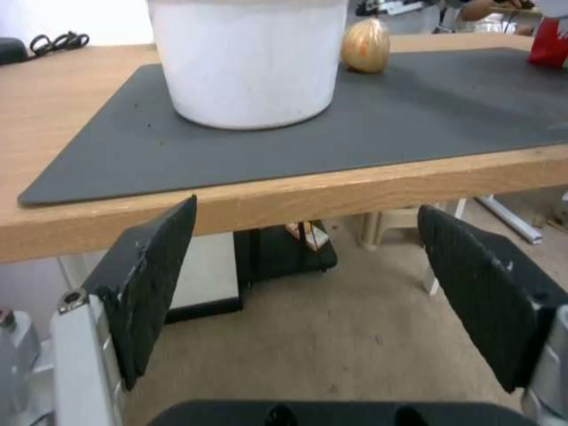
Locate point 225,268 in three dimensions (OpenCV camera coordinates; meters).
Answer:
(-0.218, 0.153, 1.099)

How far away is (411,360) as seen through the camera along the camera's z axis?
0.990 meters

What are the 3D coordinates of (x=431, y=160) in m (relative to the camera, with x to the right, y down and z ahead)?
(0.132, -0.036, 0.253)

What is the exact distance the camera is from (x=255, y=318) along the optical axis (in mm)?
1116

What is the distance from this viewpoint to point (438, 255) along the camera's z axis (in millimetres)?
111

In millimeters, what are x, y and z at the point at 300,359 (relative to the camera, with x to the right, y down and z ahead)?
(62, 373, 994)

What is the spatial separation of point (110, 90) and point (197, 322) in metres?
0.836

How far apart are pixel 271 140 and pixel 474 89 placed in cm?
31.5

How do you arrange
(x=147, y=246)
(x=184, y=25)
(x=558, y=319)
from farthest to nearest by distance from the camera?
(x=184, y=25) > (x=147, y=246) > (x=558, y=319)

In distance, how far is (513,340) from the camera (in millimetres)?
79

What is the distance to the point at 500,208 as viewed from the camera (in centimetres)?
157.2

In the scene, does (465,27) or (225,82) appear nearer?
(225,82)

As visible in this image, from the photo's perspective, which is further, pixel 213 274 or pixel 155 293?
pixel 213 274

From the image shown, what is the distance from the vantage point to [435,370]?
0.965 metres

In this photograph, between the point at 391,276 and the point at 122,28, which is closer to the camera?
the point at 122,28

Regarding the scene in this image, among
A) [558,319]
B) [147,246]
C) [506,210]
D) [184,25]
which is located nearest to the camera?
[558,319]

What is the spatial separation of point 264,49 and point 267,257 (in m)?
1.058

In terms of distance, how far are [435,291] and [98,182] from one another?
4.215 feet

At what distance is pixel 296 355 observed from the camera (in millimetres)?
1005

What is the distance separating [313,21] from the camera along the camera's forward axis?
25.4cm

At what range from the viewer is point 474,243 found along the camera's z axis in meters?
0.093

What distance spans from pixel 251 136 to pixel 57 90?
325 mm

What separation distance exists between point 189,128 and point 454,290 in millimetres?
266
